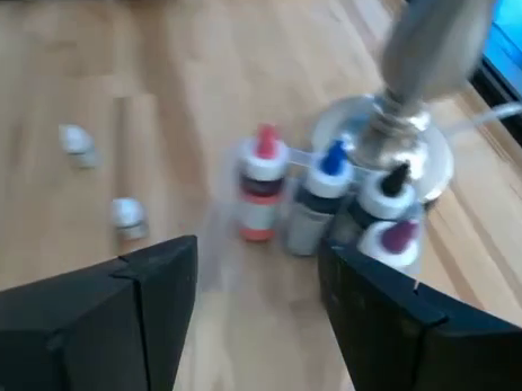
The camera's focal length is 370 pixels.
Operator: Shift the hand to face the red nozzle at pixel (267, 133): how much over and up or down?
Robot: 1.4 centimetres to the right and 0.8 centimetres up
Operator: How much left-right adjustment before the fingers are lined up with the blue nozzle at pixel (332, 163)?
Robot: 5.2 centimetres to the right
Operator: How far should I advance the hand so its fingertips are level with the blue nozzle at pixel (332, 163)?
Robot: 11.6 centimetres
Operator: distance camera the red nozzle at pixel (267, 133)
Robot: 22.6 centimetres
